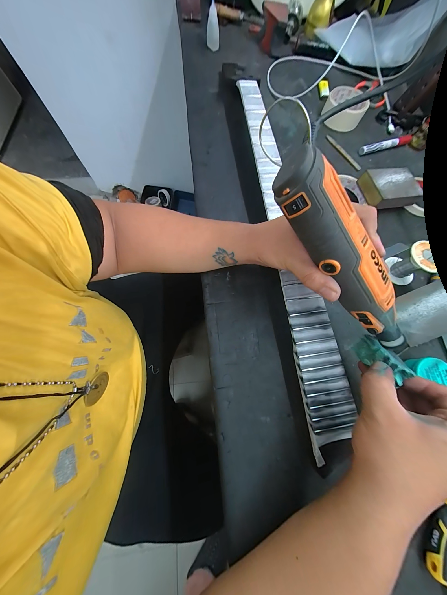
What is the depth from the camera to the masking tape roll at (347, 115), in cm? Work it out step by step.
Edge pixels: (355, 87), (330, 129)
Actual span across the line of sight ≈ 11.3 cm
Span in the image = √((355 − 330)² + (129 − 87)²) = 49 px
Focal length ≈ 190 px
Distance = focal length × actual span / span in the image = 190 × 11.3 / 49 = 43.8 cm
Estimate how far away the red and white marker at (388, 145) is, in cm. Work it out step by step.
Edge pixels: (358, 151), (412, 138)
Actual span across the line of sight ≈ 12.6 cm
Span in the image = √((412 − 358)² + (151 − 138)²) = 56 px
Distance = focal length × actual span / span in the image = 190 × 12.6 / 56 = 42.8 cm
